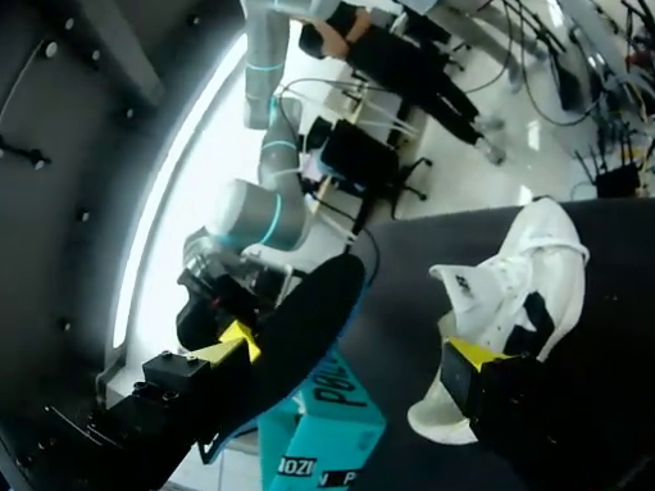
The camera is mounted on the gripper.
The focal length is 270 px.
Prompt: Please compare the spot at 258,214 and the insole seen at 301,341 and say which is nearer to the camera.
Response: the insole seen at 301,341

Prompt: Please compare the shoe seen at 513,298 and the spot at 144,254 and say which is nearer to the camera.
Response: the shoe seen at 513,298

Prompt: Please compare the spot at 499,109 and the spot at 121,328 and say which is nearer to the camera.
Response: the spot at 499,109

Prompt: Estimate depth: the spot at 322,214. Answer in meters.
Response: approximately 3.07 m

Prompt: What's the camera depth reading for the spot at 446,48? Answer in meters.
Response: approximately 2.40 m

